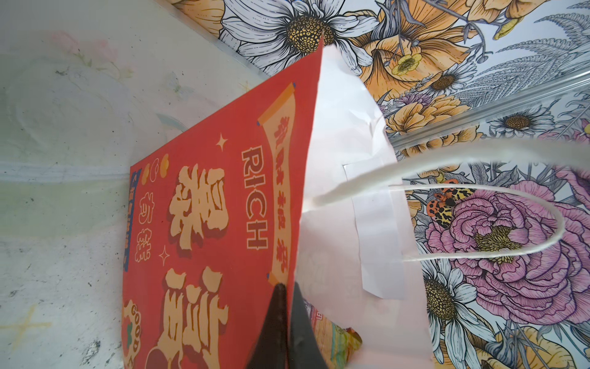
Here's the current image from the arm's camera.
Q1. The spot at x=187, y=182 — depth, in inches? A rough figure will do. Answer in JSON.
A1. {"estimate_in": 6}

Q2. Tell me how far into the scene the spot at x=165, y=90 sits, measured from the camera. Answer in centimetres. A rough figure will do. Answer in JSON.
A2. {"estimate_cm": 32}

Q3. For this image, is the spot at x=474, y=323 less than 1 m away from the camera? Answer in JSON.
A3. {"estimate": true}

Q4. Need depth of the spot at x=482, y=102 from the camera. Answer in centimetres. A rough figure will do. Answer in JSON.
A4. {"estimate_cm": 64}

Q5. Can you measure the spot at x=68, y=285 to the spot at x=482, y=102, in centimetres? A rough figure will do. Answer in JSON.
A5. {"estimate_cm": 99}

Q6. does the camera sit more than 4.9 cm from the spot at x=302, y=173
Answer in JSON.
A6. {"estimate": true}

